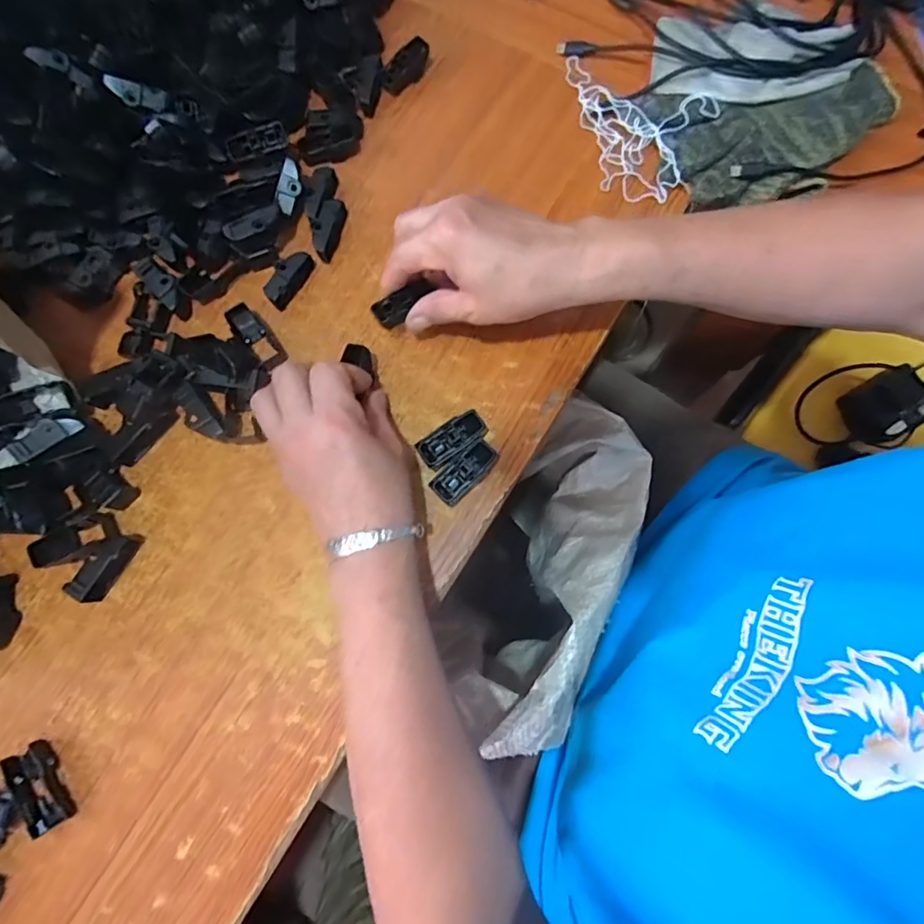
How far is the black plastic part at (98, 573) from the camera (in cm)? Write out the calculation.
Opposite edges: (124, 534), (76, 601)
True size ≈ 5.7 cm
Size in the image = √((124 - 76)² + (601 - 534)²) = 82 px
Focal length ≈ 530 px
Distance = focal length · true size / size in the image = 530 · 5.7 / 82 = 36.8 cm
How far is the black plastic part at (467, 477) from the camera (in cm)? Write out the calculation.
Opposite edges: (438, 497), (491, 447)
True size ≈ 5.2 cm
Size in the image = √((491 - 438)² + (497 - 447)²) = 73 px
Distance = focal length · true size / size in the image = 530 · 5.2 / 73 = 37.8 cm
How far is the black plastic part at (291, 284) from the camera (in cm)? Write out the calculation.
Opposite edges: (308, 253), (270, 302)
True size ≈ 4.7 cm
Size in the image = √((308 - 270)² + (302 - 253)²) = 62 px
Distance = focal length · true size / size in the image = 530 · 4.7 / 62 = 40.2 cm
